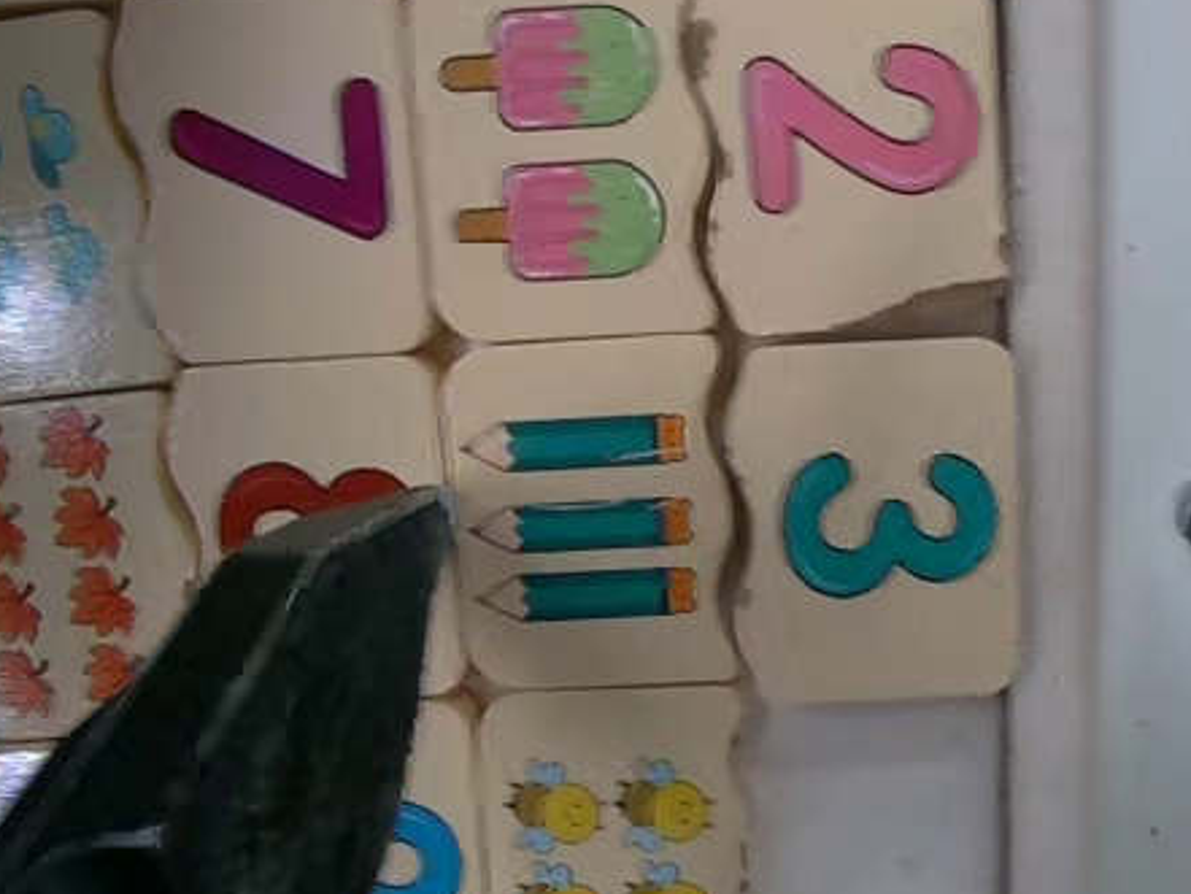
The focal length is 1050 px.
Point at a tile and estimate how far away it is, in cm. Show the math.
Pixel: (870, 447)
Edge pixels: (866, 343), (882, 699)
Span in the image = √((882 - 866)² + (699 - 343)²) = 356 px
Actual span ≈ 3.6 cm
Depth = focal length · actual span / span in the image = 1050 · 3.6 / 356 = 10.6 cm
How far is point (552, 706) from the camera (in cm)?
10.9
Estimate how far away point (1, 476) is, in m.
0.11
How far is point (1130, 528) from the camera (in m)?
0.10
